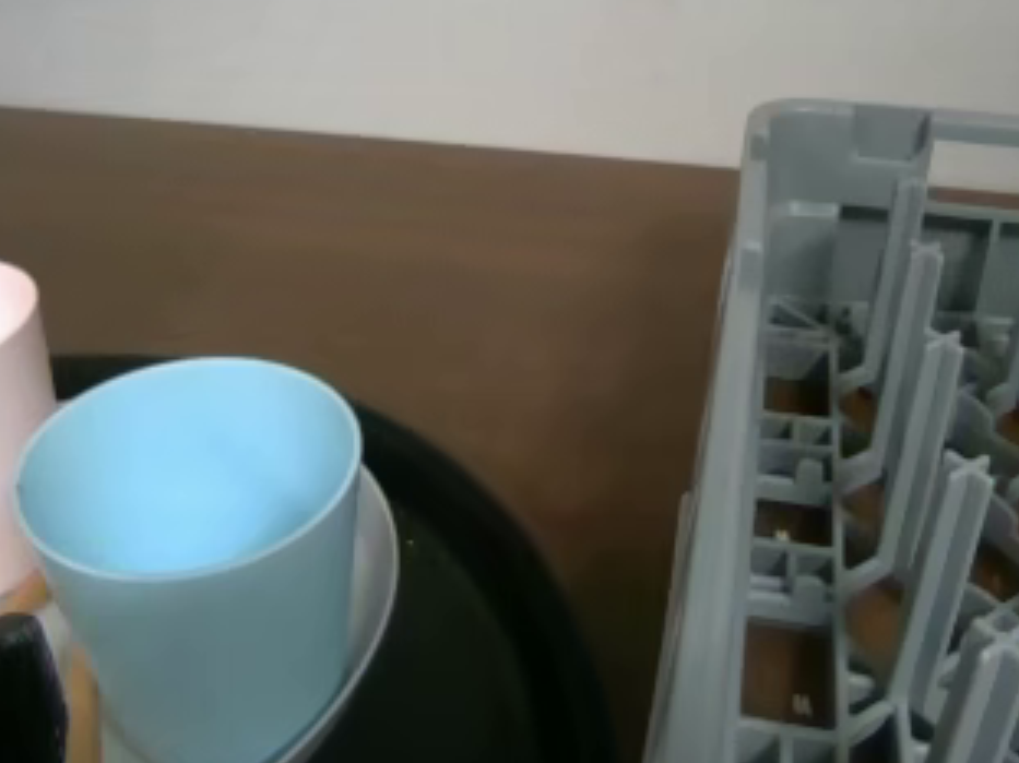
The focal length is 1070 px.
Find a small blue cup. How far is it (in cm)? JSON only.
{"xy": [188, 479], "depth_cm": 27.9}
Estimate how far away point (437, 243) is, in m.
0.54
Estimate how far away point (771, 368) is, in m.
0.42
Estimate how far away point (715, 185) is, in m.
0.60
